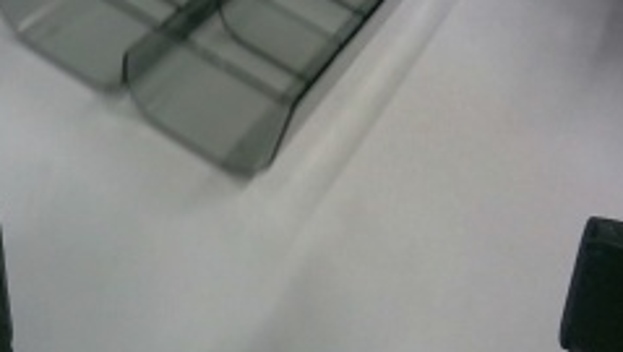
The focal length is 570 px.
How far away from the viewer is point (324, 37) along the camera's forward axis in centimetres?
25.9

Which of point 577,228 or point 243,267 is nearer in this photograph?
point 243,267

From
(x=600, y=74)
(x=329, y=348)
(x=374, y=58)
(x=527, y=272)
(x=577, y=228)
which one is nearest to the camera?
(x=329, y=348)

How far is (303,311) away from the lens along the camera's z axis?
17.8 cm

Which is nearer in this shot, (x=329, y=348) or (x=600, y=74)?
(x=329, y=348)

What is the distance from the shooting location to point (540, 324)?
0.205 metres

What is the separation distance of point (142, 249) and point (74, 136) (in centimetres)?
5.0

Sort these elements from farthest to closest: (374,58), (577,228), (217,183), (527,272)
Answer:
(374,58)
(577,228)
(527,272)
(217,183)

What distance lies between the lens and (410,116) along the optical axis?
248mm

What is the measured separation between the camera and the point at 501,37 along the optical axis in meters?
0.303

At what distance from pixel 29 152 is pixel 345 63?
0.123 metres

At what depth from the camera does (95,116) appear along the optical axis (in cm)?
19.7

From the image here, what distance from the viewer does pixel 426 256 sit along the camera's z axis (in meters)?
0.206

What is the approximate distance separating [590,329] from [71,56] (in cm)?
18.3

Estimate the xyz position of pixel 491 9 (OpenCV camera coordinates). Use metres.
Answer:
(0.092, -0.086, 0.315)

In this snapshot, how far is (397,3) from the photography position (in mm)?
290

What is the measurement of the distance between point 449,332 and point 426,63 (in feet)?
0.431

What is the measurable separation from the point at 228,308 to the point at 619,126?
0.214 m

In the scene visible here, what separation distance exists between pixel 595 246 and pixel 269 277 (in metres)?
0.112

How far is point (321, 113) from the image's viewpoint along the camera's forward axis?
0.232 meters

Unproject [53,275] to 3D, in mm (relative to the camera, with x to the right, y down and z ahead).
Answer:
(-77, 29, 158)

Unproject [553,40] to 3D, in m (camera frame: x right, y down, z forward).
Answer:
(0.123, -0.069, 0.316)

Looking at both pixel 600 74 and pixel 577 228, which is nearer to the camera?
pixel 577 228
